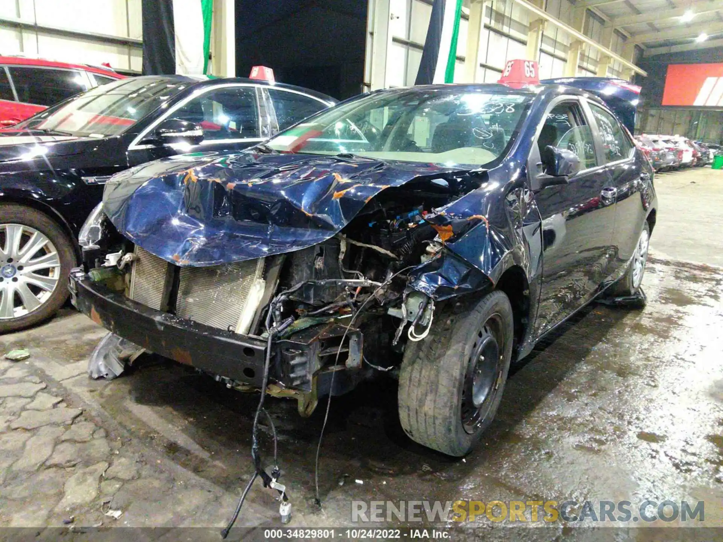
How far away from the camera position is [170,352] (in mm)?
2100

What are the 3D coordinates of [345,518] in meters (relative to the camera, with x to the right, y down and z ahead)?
(-0.06, 0.94, 1.98)

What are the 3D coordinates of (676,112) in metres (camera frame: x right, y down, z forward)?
(21.94, -11.04, 36.28)

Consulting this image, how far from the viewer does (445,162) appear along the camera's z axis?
8.62 feet

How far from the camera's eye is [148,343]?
7.09ft

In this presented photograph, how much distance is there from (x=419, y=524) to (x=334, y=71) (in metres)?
13.0

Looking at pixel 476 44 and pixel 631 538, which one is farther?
pixel 476 44

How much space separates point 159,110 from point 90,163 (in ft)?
2.28

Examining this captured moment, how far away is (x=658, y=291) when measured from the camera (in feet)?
17.0

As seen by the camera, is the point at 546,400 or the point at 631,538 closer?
the point at 631,538

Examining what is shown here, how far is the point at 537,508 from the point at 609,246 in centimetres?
205

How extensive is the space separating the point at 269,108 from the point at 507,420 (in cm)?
342

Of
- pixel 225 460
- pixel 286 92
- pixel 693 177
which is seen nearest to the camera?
pixel 225 460

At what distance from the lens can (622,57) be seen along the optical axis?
29.7 m

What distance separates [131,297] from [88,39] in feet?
25.8

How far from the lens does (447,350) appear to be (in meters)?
2.11

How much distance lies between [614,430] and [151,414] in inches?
92.4

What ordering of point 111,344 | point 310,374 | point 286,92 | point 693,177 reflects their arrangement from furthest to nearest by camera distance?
point 693,177 > point 286,92 > point 111,344 > point 310,374

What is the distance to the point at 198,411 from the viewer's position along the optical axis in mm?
2613

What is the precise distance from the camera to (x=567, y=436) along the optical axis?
8.56 feet

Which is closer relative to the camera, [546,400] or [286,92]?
[546,400]

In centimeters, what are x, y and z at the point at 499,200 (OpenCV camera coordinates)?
(59, -30, 223)

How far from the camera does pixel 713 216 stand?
1002cm
